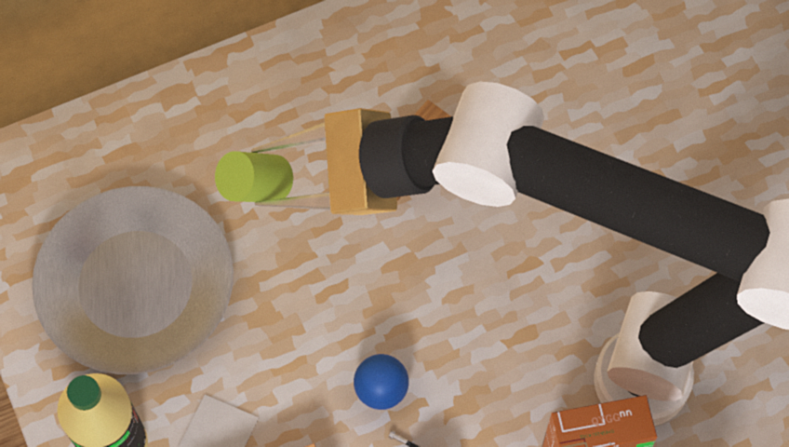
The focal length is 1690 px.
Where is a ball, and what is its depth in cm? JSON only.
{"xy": [381, 382], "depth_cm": 169.6}
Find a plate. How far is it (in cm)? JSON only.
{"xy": [132, 279], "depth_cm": 179.4}
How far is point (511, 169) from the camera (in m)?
1.440
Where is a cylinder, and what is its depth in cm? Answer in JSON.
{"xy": [253, 177], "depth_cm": 158.1}
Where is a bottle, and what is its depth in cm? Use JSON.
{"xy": [100, 413], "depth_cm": 158.2}
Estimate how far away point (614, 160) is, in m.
1.421
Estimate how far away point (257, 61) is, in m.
1.898
